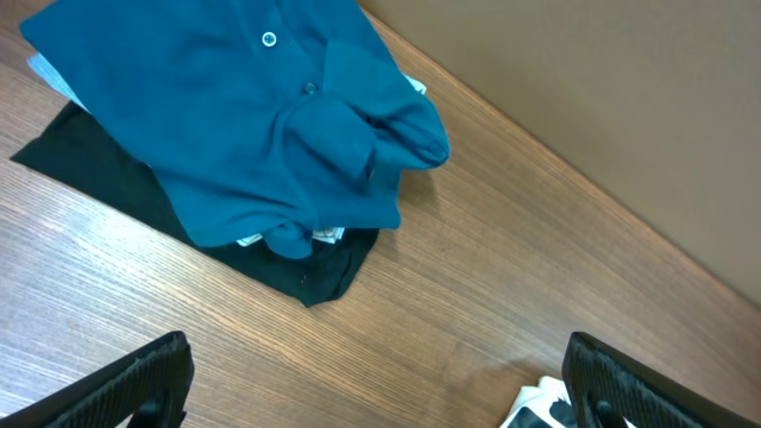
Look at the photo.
How far away is the blue shirt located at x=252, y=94 from the hand's fingertips? -> 0.247m in a straight line.
side-to-side offset of the black garment located at x=75, y=153 from fingertips -> It's 0.256m left.
How far must the jaws travel forward to reach the level of the black garment located at x=75, y=153? -> About 0.239m, forward only.
